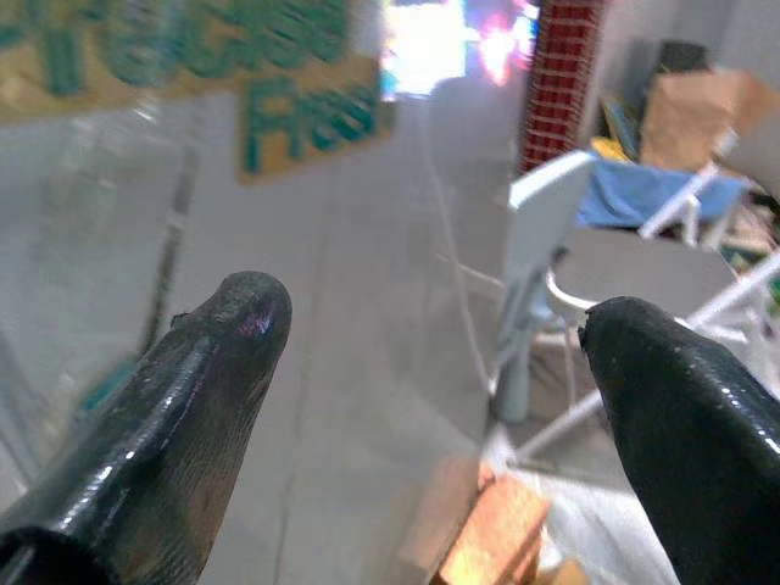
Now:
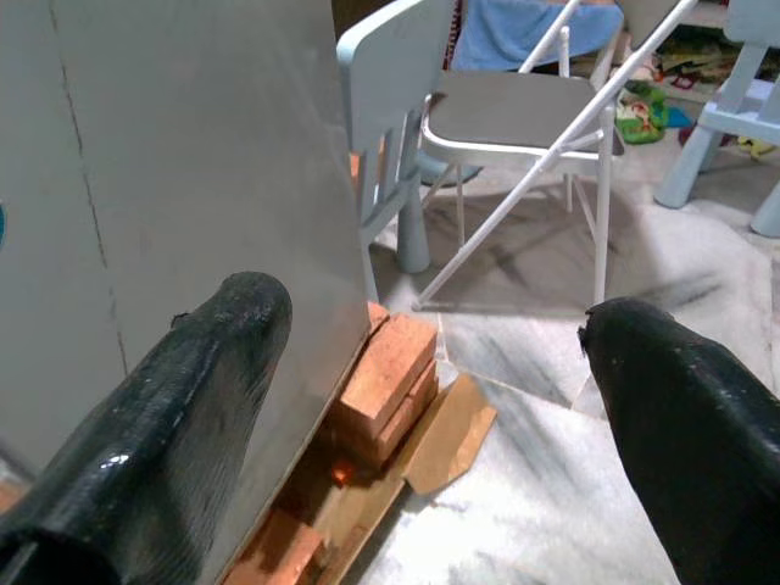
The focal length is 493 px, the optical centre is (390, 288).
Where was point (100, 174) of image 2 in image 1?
[319, 342]
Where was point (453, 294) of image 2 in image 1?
[555, 455]
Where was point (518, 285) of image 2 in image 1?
hidden
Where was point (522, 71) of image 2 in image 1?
[647, 235]
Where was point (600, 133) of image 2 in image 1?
[751, 315]
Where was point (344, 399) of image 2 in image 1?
[444, 574]
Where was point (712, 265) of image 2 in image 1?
out of view
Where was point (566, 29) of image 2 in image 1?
[696, 201]
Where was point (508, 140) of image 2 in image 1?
hidden
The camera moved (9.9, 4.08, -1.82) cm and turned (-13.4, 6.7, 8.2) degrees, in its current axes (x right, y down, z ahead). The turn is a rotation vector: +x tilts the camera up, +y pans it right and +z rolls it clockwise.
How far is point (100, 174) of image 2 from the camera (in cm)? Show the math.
Same point in image 1: (319, 342)
Lens distortion: small
Corrected for the turn = (319, 342) rotated by (13.4, -6.7, -8.2) degrees = (259, 240)
Shift in x = 259 - 100 = 159 px
Pixels from centre = 259 - 390 = -131 px
Depth = (focal length × move right - pixels from centre × move ahead) / shift = (493 × 9.9 - (-131) × (-1.82)) / 159 = (4880.7 - 238.42) / 159 = 4642.28 / 159 = 29.2 cm
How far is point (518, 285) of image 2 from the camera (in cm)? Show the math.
Same point in image 1: hidden, so can't triangulate
Depth by eye ≈ 113.0 cm
